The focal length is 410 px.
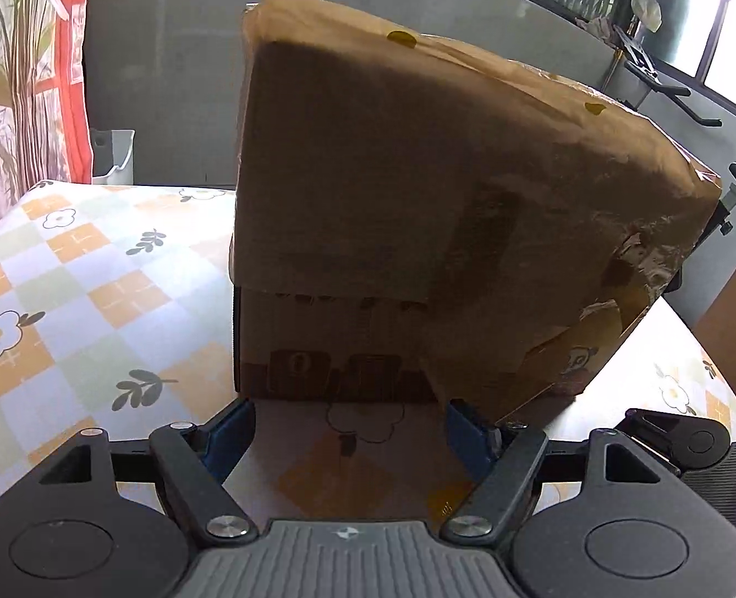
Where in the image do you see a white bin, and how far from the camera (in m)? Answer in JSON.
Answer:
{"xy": [113, 153], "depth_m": 0.892}

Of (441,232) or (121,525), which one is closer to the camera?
(121,525)

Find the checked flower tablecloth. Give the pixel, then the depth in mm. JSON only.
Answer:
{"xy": [55, 287], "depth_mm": 282}

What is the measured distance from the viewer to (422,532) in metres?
0.058

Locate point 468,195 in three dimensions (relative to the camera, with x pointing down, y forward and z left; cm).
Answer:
(-4.6, 17.7, -4.5)

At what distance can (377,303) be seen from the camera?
0.709 ft

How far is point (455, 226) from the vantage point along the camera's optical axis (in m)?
0.188

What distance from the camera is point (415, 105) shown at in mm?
145

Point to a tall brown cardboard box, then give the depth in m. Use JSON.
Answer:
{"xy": [440, 199], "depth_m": 0.177}

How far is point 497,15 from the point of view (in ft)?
4.269

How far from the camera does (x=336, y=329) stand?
8.89 inches

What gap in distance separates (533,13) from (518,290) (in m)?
1.742

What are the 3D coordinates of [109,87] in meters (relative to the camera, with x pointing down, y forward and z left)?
(-0.718, 1.041, 0.852)

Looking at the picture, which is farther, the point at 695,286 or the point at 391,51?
the point at 695,286

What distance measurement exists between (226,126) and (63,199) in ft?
3.481

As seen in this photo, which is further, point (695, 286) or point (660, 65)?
point (660, 65)

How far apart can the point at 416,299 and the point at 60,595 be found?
0.199 m

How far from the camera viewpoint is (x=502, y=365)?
9.26 inches

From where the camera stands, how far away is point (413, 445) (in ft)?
0.865

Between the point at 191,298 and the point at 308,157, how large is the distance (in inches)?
8.14
